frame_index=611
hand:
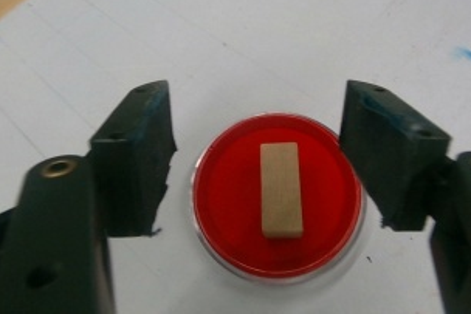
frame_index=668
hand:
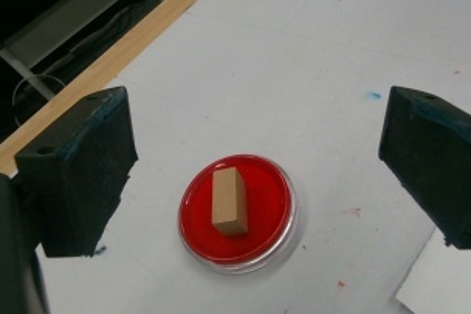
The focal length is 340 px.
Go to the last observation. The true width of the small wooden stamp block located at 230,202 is 0.8 in.
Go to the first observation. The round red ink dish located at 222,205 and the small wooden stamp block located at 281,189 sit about 1.4 in from each other.
